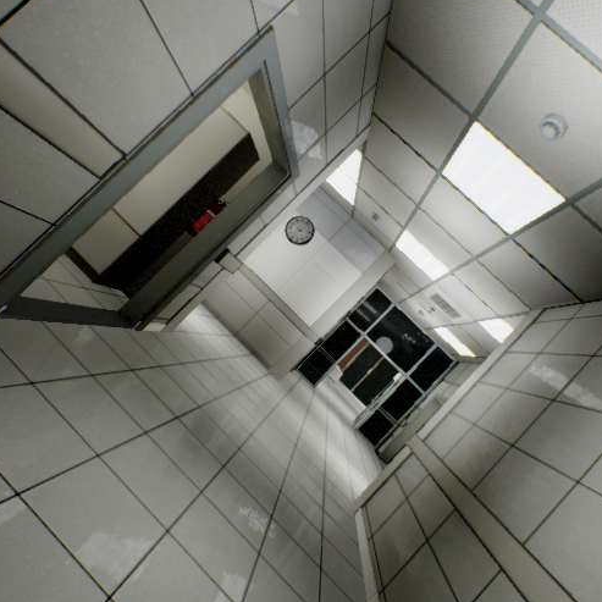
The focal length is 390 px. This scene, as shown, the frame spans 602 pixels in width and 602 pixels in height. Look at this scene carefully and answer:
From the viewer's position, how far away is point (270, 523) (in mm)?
2764

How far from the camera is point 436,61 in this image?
9.58 feet

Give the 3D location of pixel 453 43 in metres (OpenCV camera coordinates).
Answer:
(1.08, -1.80, 2.67)

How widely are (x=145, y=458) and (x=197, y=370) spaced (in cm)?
198

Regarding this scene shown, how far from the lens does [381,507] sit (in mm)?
4038

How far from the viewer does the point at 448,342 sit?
9.54 m

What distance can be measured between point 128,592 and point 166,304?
2691mm

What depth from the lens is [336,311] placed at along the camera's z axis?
24.8 ft

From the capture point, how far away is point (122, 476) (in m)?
2.00

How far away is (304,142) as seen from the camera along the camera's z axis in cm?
354

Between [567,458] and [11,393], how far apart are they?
310cm

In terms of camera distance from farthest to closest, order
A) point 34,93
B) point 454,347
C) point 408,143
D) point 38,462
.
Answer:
1. point 454,347
2. point 408,143
3. point 38,462
4. point 34,93

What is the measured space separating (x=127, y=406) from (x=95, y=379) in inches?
10.1

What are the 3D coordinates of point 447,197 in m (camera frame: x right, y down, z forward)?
(1.66, -1.17, 4.30)

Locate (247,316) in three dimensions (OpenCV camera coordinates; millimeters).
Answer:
(-1017, 308, 7703)

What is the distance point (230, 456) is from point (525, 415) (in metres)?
2.44

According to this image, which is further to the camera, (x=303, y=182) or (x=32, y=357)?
(x=303, y=182)

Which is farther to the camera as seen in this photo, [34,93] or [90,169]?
[90,169]

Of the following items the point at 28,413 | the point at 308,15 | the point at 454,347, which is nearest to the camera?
the point at 28,413

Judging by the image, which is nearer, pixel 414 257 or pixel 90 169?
pixel 90 169

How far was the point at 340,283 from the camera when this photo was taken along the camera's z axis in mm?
7632

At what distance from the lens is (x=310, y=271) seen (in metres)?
7.70

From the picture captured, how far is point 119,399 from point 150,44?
1987mm
